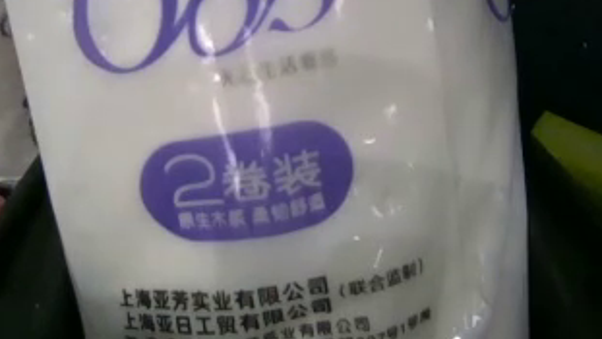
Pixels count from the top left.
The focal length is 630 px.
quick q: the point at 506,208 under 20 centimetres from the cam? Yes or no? Yes.
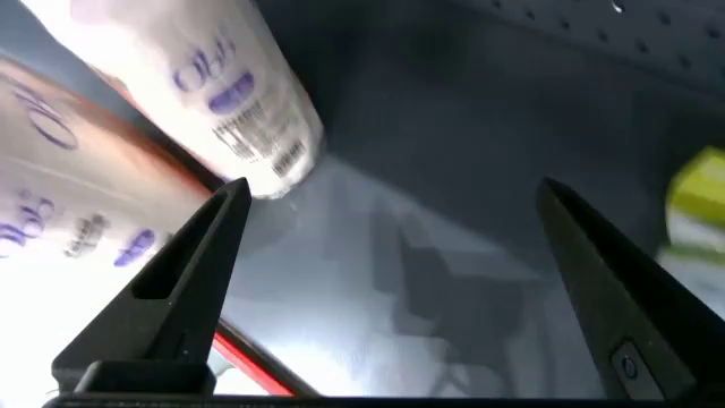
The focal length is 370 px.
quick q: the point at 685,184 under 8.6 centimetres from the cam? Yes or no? No.
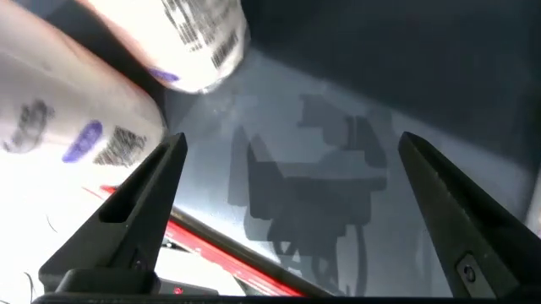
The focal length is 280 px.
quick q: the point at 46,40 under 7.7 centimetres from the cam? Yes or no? No.
